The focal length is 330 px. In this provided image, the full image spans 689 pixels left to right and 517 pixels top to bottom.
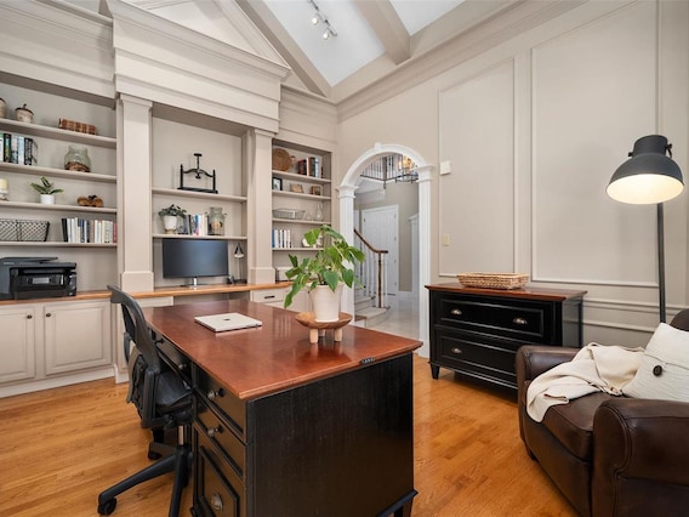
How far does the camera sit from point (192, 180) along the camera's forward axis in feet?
12.4

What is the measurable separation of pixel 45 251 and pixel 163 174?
1.35 metres

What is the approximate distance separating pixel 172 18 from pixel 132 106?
3.49ft

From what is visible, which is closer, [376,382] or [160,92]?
[376,382]

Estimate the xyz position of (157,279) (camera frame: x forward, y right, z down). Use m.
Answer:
(3.51, -2.09, 0.24)

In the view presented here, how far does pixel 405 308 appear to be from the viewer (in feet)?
21.5

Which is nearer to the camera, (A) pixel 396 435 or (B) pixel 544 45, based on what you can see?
(A) pixel 396 435

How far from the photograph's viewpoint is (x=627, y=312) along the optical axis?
8.03 feet

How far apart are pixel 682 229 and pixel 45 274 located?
4703 mm

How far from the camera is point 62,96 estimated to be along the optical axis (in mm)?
2980

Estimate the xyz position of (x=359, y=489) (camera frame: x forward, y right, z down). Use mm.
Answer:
(1139, 49, 804)

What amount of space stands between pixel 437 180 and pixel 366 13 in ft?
6.45

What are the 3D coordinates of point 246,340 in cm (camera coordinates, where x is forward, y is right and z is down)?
(133, -41, 34)

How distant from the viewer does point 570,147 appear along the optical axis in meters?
2.68

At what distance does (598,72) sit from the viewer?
2.56m

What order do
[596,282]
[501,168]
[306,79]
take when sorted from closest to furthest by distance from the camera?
1. [596,282]
2. [501,168]
3. [306,79]

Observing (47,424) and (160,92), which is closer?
(47,424)

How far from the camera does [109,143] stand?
3127 mm

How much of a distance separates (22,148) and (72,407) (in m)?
2.22

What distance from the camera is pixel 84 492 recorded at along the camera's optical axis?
1.51 meters

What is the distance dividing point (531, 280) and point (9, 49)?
4.81m

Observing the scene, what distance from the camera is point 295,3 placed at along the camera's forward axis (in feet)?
12.6

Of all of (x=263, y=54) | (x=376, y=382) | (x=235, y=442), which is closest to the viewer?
(x=235, y=442)
